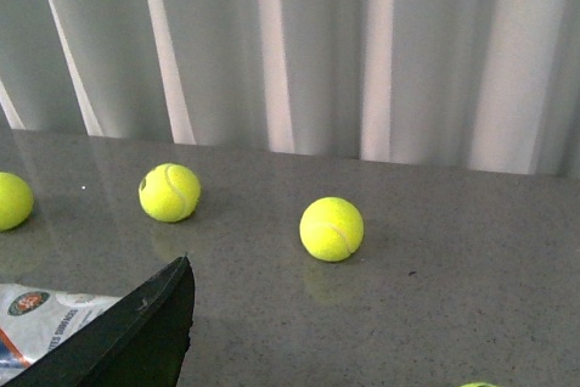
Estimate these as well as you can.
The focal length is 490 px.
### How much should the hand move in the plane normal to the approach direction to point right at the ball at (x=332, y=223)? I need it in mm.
left 28 mm, down 229 mm

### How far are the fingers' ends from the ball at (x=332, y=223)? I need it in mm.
397 mm

